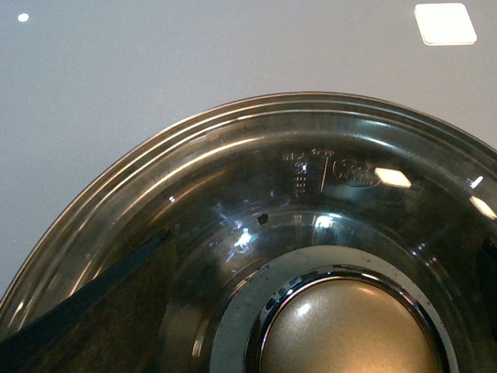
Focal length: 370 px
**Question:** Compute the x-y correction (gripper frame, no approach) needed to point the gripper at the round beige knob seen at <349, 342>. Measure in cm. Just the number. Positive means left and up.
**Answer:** [-0.4, -0.4]

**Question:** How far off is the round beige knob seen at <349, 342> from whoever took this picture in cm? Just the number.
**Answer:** 8.0

